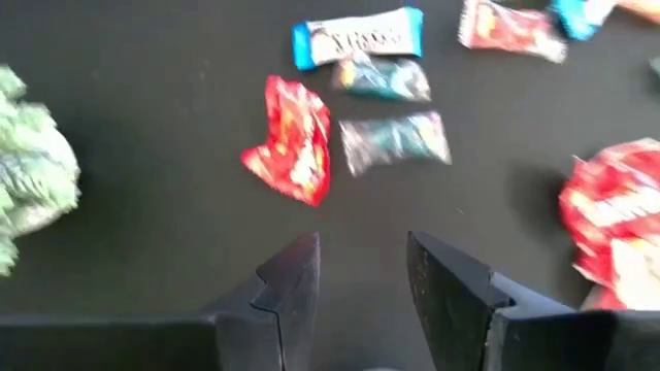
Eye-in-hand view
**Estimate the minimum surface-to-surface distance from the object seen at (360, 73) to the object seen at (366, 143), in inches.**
About 0.4 inches.

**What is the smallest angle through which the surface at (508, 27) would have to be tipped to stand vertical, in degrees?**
About 80°.

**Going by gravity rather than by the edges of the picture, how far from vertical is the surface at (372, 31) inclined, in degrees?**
About 81°.

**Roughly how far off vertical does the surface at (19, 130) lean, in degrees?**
About 7°.

